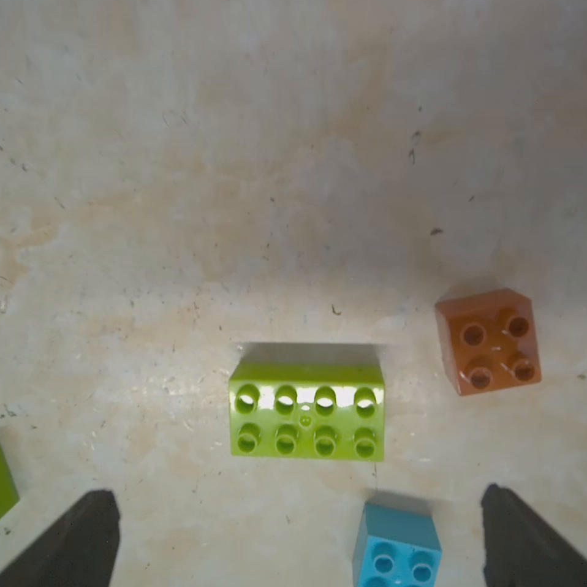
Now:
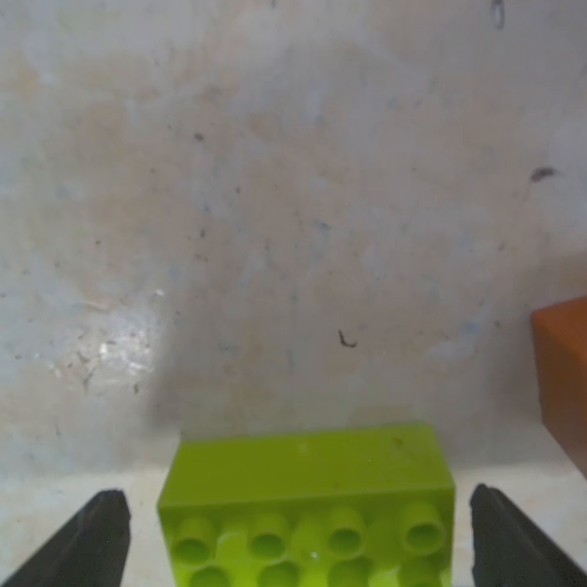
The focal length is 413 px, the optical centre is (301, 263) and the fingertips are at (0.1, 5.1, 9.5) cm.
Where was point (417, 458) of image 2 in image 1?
[368, 376]
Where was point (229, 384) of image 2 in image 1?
[271, 330]
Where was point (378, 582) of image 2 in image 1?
[341, 444]
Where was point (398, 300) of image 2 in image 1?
[364, 291]
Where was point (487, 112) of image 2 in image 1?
[408, 200]
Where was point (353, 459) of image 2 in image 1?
[333, 374]
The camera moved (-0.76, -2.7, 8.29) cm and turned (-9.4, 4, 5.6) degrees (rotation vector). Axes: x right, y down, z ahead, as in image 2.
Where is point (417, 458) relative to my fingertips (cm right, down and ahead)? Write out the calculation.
Match in image 1: (368, 376)
Lens distortion: small
Without the rotation = (368, 376) rotated by (9.4, -4, -5.6) degrees = (344, 300)
Parallax in y = 300 - 458 = -158 px
Pixels from centre = 300 - 263 = 37 px
Depth = (focal length * move down - pixels from centre * move ahead) / parallax = (413 * (-2.7) - 37 * 8.29) / (-158) = (-1115.1 - 306.73) / (-158) = -1421.83 / (-158) = 9.0 cm
Right of the camera ~ 2.5 cm
Down from the camera ~ 4.0 cm
Offset = (right, down, depth) - fingertips = (2.5, 4.0, 9.0) - (0.1, 5.1, 9.5) = (2.4, -1.1, -0.5) cm
Between the fingers? maybe
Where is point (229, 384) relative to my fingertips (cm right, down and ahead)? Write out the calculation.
Match in image 1: (271, 330)
Lens distortion: small
Without the rotation = (271, 330) rotated by (9.4, -4, -5.6) degrees = (246, 266)
Parallax in y = 266 - 384 = -118 px
Pixels from centre = 266 - 263 = 3 px
Depth = (focal length * move down - pixels from centre * move ahead) / parallax = (413 * (-2.7) - 3 * 8.29) / (-118) = (-1115.1 - 24.87) / (-118) = -1139.97 / (-118) = 9.7 cm
Right of the camera ~ -1.7 cm
Down from the camera ~ 2.6 cm
Offset = (right, down, depth) - fingertips = (-1.7, 2.6, 9.7) - (0.1, 5.1, 9.5) = (-1.8, -2.5, 0.2) cm
Between the fingers? no
